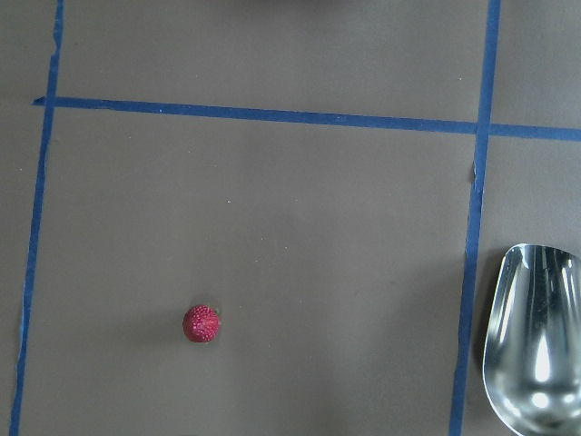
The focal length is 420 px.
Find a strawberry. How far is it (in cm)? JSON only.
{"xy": [201, 322], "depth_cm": 35.2}
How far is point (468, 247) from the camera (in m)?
0.35
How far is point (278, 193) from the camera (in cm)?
37.5
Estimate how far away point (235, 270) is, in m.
0.38
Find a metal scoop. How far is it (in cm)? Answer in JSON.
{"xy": [531, 365], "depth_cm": 33.5}
